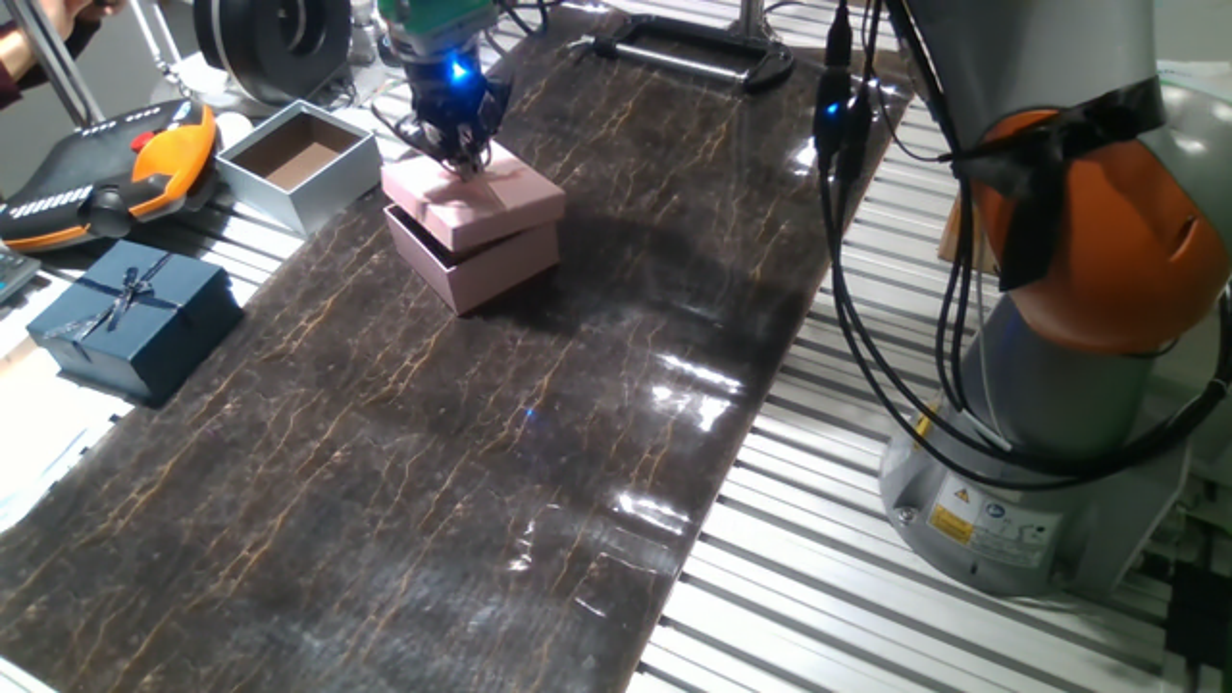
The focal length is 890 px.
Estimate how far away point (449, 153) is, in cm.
95.8
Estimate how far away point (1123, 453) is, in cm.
64.6
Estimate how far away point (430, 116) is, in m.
0.906
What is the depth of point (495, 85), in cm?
93.6
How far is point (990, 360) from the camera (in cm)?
67.8
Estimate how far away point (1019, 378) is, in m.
0.662
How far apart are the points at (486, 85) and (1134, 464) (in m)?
0.685
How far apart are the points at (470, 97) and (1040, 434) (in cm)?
62.3
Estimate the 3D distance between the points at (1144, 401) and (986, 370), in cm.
10.7
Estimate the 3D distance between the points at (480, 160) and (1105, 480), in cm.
68.2
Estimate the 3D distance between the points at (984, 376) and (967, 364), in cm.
1.9
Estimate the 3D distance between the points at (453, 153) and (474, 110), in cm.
5.6
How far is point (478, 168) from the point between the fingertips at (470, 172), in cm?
1.3
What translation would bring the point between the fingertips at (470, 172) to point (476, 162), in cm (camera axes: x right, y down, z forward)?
0.9, -0.8, -1.4
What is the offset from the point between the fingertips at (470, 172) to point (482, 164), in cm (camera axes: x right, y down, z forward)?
1.5, -0.6, -1.3
